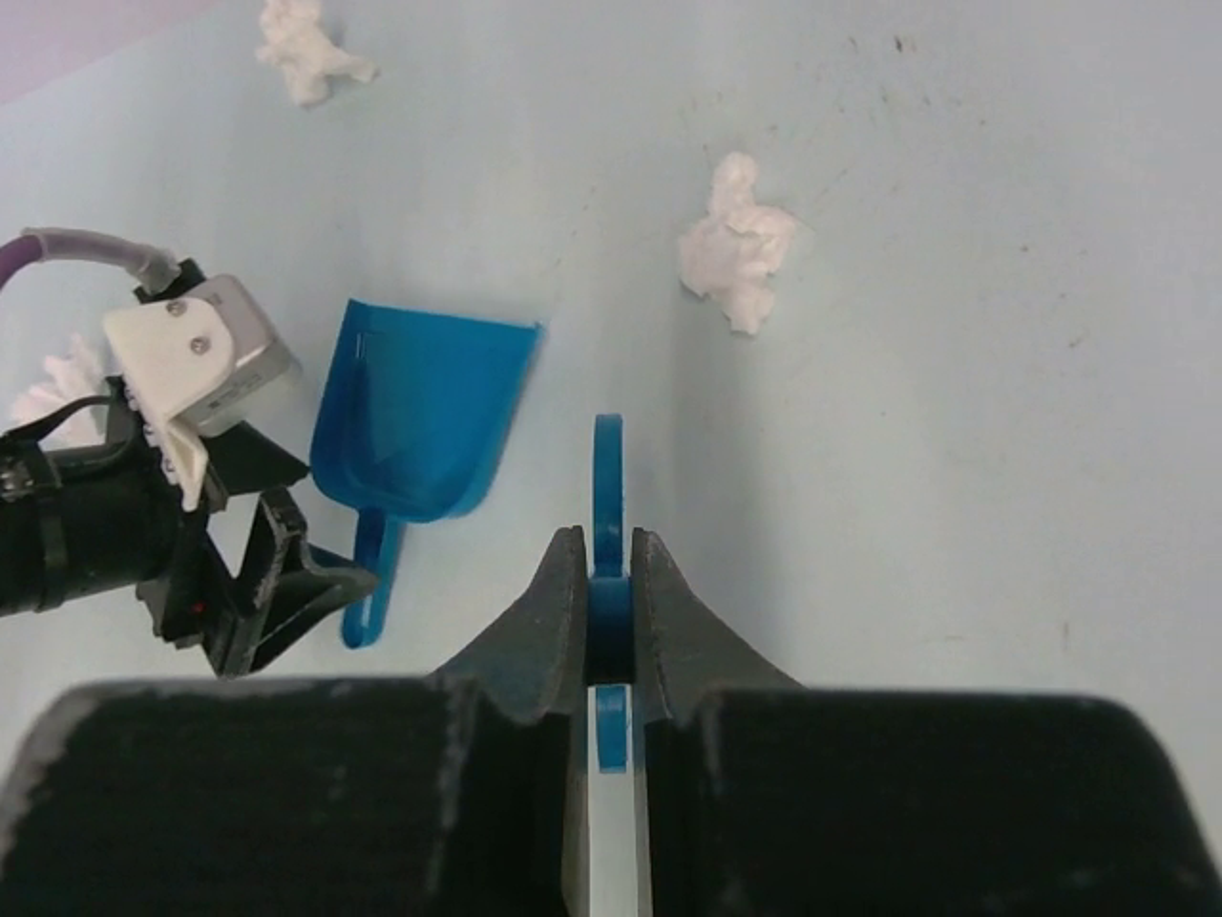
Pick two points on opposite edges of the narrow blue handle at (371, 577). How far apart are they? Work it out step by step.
Real span ≈ 7.2 cm
Edges: (360, 646), (383, 512)
Span in the image = √((383 − 360)² + (646 − 512)²) = 136 px
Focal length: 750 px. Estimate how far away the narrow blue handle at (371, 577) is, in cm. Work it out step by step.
Distance = focal length × real span ÷ span in the image = 750 × 7.2 ÷ 136 = 39.7 cm
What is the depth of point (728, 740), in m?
0.033
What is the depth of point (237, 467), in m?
0.276
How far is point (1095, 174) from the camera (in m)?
0.324
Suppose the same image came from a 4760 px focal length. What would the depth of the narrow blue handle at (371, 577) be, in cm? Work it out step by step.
Distance = focal length × real span ÷ span in the image = 4760 × 7.2 ÷ 136 = 252.0 cm
